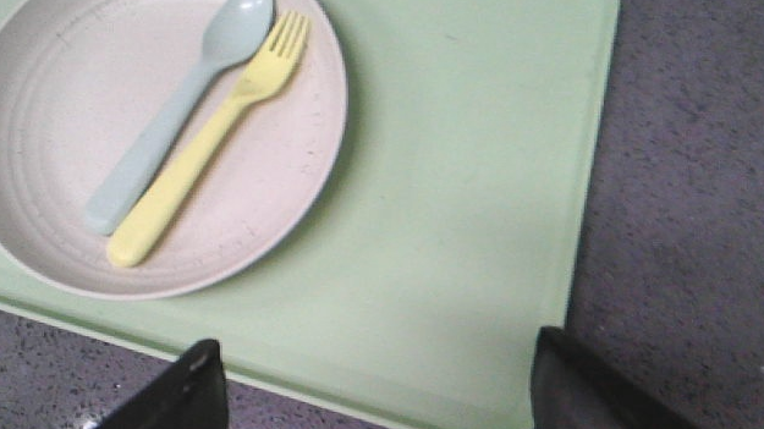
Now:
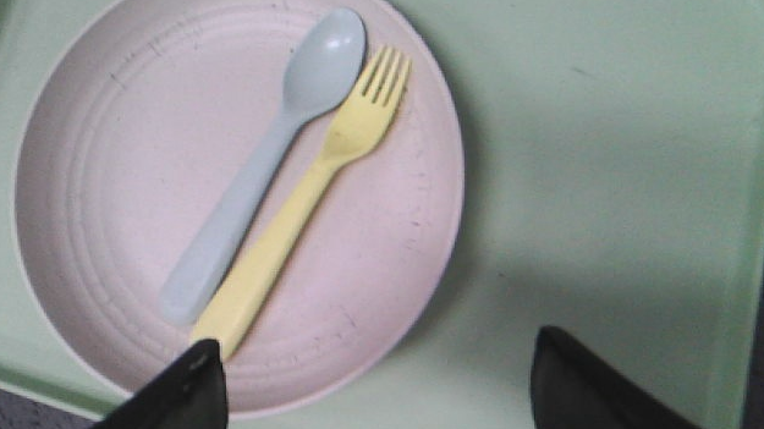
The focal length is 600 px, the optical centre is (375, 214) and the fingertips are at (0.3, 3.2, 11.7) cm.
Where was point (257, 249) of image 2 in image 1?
[172, 170]
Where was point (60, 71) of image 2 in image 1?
[9, 28]
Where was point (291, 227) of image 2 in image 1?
[203, 153]
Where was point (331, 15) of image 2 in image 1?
out of view
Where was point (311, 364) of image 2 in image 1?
[212, 265]
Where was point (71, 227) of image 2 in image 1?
[11, 156]
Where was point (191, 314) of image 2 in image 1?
[109, 227]
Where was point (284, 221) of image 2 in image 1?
[197, 148]
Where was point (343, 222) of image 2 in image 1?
[249, 151]
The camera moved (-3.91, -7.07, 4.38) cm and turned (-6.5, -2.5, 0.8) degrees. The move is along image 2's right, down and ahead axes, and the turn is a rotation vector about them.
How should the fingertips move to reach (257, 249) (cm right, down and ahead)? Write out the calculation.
Same point in image 1: (172, 170)
Lens distortion: small
With the camera's turn undone = (172, 170) rotated by (6.5, 2.5, -0.8) degrees = (197, 104)
Shift in y = 104 − 249 = -145 px
Pixels from centre = 104 − 214 = -110 px
Depth = (focal length × move down − pixels from centre × move ahead) / shift = (600 × (-7.07) − (-110) × 4.38) / (-145) = (-4242 − (-481.8)) / (-145) = -3760.2 / (-145) = 25.9 cm
Right of the camera = (x − centre x) × depth / focal length = (257 − 375) × 25.9 / 600 = -5.1 cm
Down from the camera = (y − centre y) × depth / focal length = (249 − 214) × 25.9 / 600 = 1.5 cm
Offset = (right, down, depth) − fingertips = (-5.1, 1.5, 25.9) − (0.3, 3.2, 11.7) = (-5.4, -1.7, 14.2) cm
Would closing now pinch that exact spot? no
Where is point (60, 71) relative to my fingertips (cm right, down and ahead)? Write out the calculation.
Same point in image 1: (9, 28)
Lens distortion: small
With the camera's turn undone = (9, 28) rotated by (6.5, 2.5, -0.8) degrees = (27, -39)
Shift in y = -39 − 71 = -110 px
Pixels from centre = -39 − 214 = -253 px
Depth = (focal length × move down − pixels from centre × move ahead) / shift = (600 × (-7.07) − (-253) × 4.38) / (-110) = (-4242 − (-1108.14)) / (-110) = -3133.86 / (-110) = 28.5 cm
Right of the camera ≈ -14.8 cm
Down from the camera ≈ -6.7 cm
Offset = (right, down, depth) − fingertips = (-14.8, -6.7, 28.5) − (0.3, 3.2, 11.7) = (-15.1, -9.9, 16.8) cm
Would closing now pinch that exact spot? no
